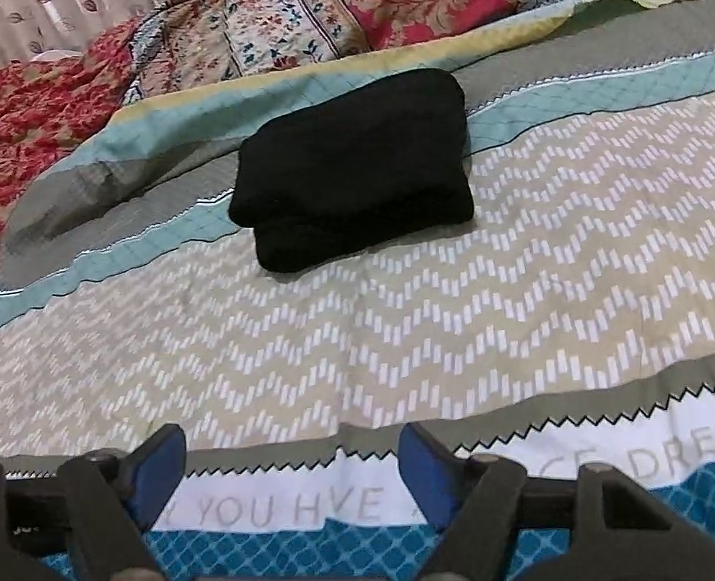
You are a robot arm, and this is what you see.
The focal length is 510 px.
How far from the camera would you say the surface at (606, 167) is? 34.6 cm.
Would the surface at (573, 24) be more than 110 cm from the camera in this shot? No.
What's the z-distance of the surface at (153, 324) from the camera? 43.9 cm.
